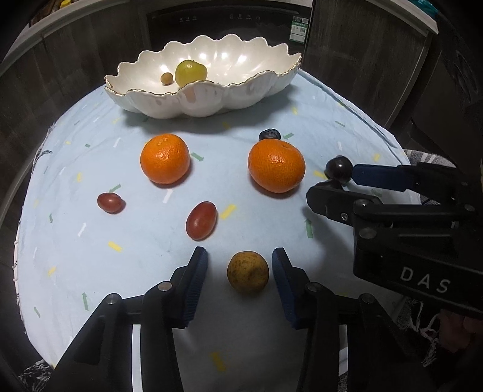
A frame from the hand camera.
Is the brown longan at (247,272)'s width under 1.2 cm?
Options: No | Yes
=> No
Estimate depth: the brown longan at (247,272).
Options: 10.0 cm | 29.0 cm | 17.0 cm | 5.9 cm
=> 10.0 cm
